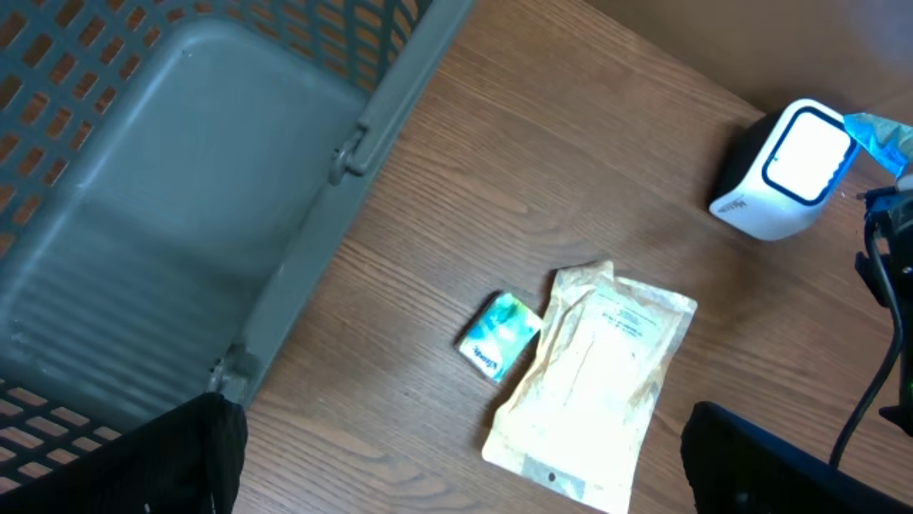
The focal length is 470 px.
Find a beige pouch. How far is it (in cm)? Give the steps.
Pixel: (572, 420)
Opposite edges: (551, 487), (633, 281)
Size in pixels = √((633 − 551)² + (487 − 281)²) = 222 px
Actual size ≈ 21.8 cm
Depth = focal length × actual size / size in pixels = 470 × 21.8 / 222 = 46.2 cm
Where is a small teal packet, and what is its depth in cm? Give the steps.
Pixel: (505, 327)
Opposite edges: (476, 366), (522, 304)
Size in pixels = √((522 − 476)² + (366 − 304)²) = 77 px
Actual size ≈ 7.3 cm
Depth = focal length × actual size / size in pixels = 470 × 7.3 / 77 = 44.6 cm
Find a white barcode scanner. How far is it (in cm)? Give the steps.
Pixel: (791, 157)
Opposite edges: (739, 140), (828, 196)
Size in pixels = √((828 − 739)² + (196 − 140)²) = 105 px
Actual size ≈ 10.3 cm
Depth = focal length × actual size / size in pixels = 470 × 10.3 / 105 = 46.1 cm
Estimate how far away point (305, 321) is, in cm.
44.4
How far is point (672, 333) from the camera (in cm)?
46.8
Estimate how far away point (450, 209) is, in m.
0.478
